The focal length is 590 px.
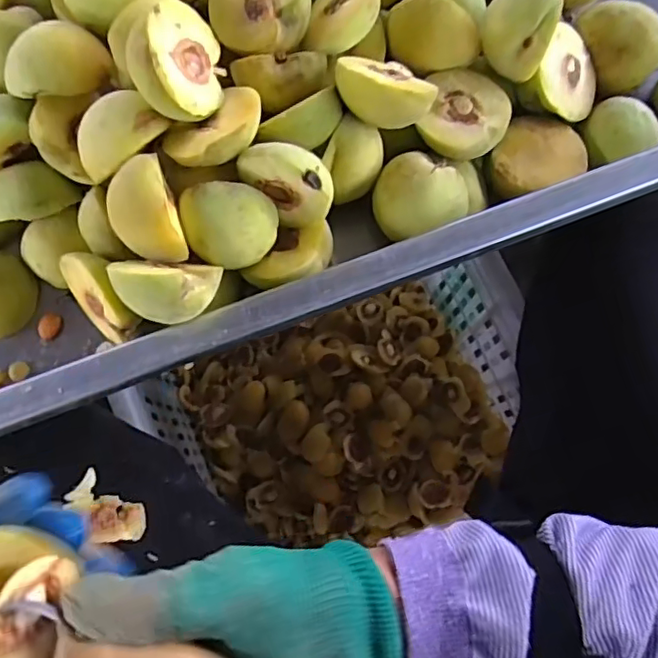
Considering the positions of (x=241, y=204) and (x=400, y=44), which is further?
(x=400, y=44)

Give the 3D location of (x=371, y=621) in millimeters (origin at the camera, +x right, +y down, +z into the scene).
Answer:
(17, 117, 237)

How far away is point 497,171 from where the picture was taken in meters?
0.38

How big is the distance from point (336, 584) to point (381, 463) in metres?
0.42

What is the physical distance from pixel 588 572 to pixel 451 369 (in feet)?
1.32

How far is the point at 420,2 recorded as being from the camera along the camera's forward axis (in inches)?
14.12

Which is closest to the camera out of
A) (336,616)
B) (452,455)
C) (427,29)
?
(336,616)

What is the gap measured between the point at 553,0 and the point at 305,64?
0.481 feet

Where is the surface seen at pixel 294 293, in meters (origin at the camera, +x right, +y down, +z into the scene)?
(-0.019, -0.020, 0.333)

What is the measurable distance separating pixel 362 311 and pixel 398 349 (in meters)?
0.06

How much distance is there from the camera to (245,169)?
12.96 inches

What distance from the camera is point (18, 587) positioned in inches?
7.99

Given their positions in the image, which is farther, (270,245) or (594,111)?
(594,111)

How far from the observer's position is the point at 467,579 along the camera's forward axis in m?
0.25

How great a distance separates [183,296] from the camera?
0.998 ft

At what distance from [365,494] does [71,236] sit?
418 millimetres

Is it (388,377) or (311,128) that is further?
(388,377)

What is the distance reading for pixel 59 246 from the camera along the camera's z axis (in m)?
0.36

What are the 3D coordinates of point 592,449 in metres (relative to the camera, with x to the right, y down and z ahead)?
(0.188, 0.086, 0.422)

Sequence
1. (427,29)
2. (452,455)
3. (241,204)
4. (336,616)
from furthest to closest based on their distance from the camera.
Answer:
(452,455), (427,29), (241,204), (336,616)

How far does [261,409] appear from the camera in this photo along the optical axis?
2.166ft

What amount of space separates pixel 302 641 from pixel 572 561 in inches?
5.05

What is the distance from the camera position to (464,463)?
616 millimetres
